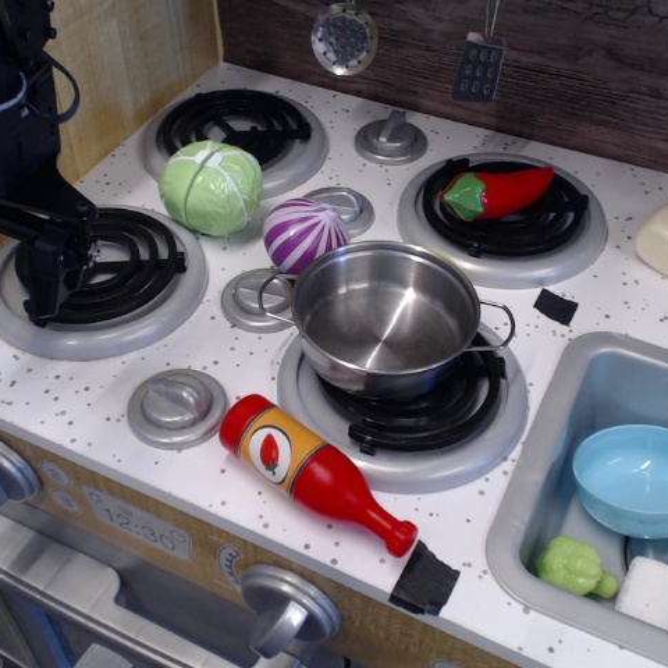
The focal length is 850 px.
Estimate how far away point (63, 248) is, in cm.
37.2
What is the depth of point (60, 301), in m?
0.406
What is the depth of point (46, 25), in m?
0.343
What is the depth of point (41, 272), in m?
0.375
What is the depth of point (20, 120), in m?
0.351
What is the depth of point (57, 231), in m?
0.367
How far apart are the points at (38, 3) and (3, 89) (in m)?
0.036
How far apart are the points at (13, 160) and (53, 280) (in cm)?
5.4
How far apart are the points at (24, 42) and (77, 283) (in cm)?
12.1
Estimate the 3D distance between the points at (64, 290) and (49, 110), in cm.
8.5
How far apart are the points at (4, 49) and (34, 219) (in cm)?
7.9
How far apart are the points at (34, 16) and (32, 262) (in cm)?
10.3
